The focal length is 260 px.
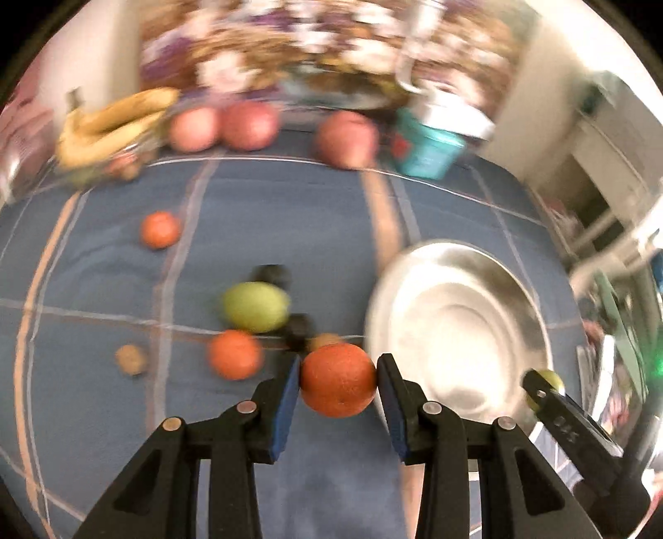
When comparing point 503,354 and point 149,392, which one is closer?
point 149,392

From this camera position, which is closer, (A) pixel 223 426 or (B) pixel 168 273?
(A) pixel 223 426

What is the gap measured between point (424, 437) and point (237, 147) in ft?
1.164

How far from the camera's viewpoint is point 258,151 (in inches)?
11.63

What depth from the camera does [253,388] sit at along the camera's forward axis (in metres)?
0.181

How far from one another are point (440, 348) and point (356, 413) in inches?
5.88

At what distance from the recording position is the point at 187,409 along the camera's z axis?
0.527ft

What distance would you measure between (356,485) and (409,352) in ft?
0.417

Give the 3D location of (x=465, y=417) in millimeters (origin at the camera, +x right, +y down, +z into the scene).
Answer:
(127, 124, 203)

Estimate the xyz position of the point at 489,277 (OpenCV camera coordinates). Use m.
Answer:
(0.184, -0.016, 0.263)

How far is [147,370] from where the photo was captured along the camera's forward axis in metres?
0.163

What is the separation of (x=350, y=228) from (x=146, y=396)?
0.253 meters

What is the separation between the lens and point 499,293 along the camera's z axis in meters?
0.264

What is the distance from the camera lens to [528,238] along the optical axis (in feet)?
1.175

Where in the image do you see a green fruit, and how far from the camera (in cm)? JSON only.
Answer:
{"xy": [255, 306], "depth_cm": 17.9}

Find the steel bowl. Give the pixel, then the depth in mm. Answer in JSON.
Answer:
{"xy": [460, 328], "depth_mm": 245}

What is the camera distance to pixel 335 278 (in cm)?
23.4

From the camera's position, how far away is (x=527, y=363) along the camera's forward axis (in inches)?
9.12

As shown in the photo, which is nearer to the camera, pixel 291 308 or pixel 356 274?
pixel 291 308
